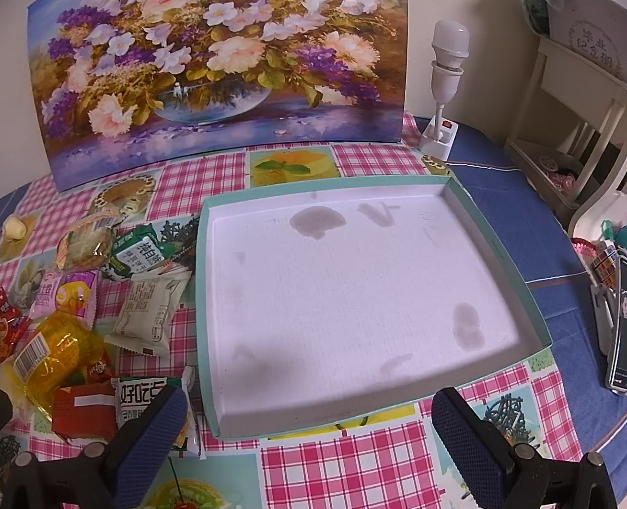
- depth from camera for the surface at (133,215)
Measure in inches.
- 12.6 inches or so.
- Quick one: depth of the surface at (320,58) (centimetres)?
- Approximately 34.6 centimetres.
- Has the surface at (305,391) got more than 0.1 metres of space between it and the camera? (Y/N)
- Y
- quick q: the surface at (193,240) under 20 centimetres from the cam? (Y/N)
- N
